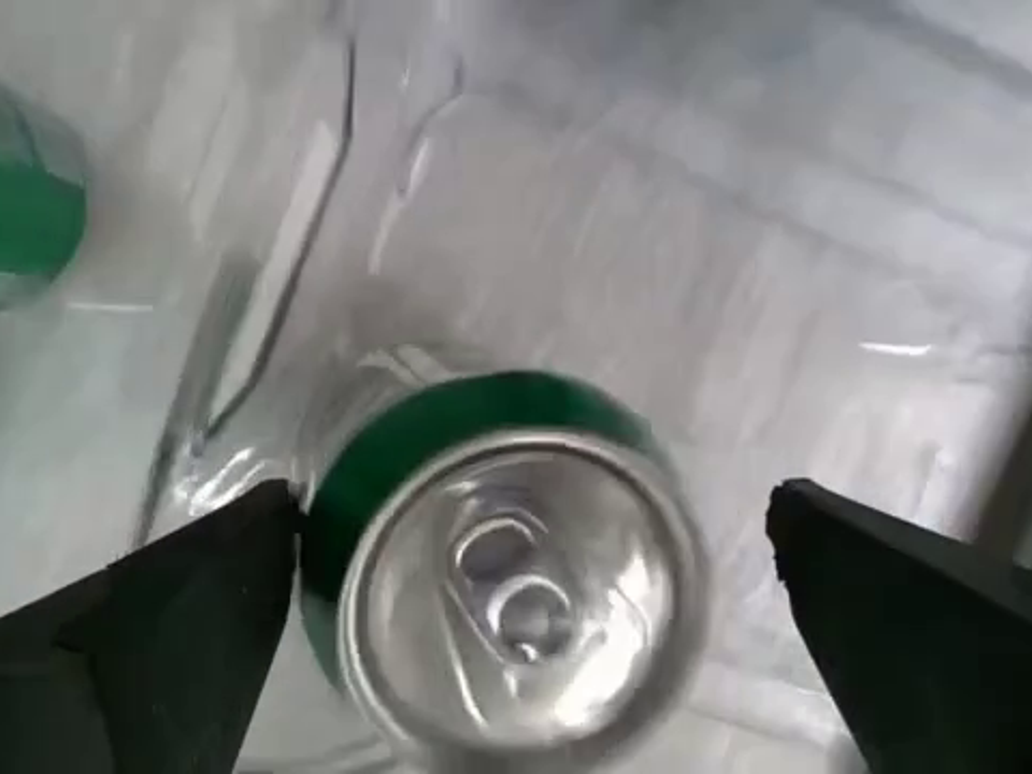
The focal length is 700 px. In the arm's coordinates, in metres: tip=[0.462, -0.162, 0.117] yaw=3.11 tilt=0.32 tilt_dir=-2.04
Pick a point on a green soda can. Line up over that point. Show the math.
Green soda can: pixel (506, 568)
Spot straight below the gripper: (535, 505)
Offset right in the picture ≈ -0.005 m
Offset up in the picture ≈ -0.011 m
Picture right, in the arm's axes = (cos(yaw), sin(yaw)) = (cos(3.11), sin(3.11)) = (-1.000, 0.032)
Picture up, in the arm's axes = (-sin(yaw), cos(yaw)) = (-0.032, -1.000)
Move = offset right * picture right + offset up * picture up = -0.005 * (-1.000, 0.032) + (-0.011) * (-0.032, -1.000) = (0.005, 0.011) m
Goal = tip + move = (0.462, -0.162) + (0.005, 0.011) = (0.467, -0.151) m
Length of the move = sqrt(0.005^2 + 0.011^2) = 0.012 m
Lined up to begin with (within 0.02 m)? 0.012 < 0.02, so yes
